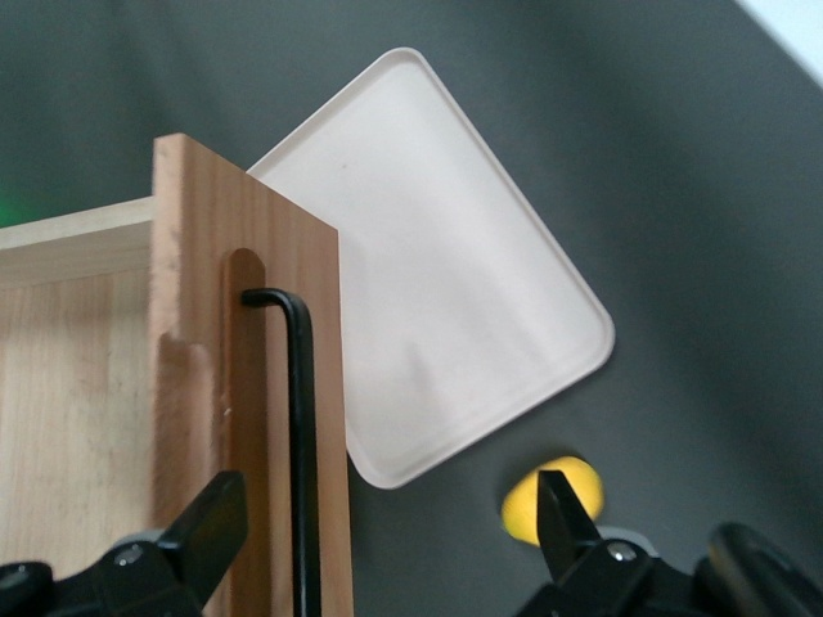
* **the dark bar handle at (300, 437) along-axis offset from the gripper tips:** 1.7 centimeters
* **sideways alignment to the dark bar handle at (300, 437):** 3.1 centimeters left
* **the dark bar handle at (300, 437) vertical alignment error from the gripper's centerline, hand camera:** 0.7 centimeters up
